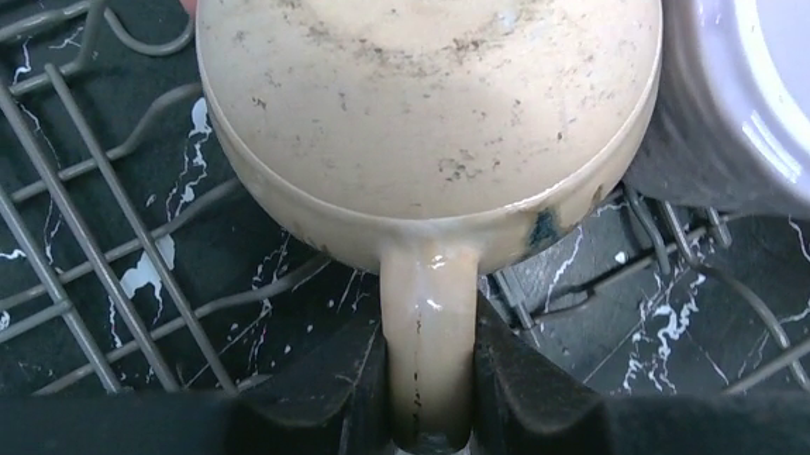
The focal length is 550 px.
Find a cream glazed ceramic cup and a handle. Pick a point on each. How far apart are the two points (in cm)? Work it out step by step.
Cream glazed ceramic cup: pixel (428, 62), depth ~ 9.4 cm
Handle: pixel (428, 281), depth ~ 10.3 cm
Gap across the image ~ 3.8 cm
Depth gap = 10.3 - 9.4 = 0.9 cm
Distance = sqrt(gap across the image**2 + depth gap**2) = sqrt(3.8**2 + 0.9**2) = 3.9 cm
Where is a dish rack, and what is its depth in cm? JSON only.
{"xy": [34, 306], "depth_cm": 17.5}
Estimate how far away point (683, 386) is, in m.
0.22
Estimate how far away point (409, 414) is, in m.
0.07
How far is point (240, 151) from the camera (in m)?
0.10
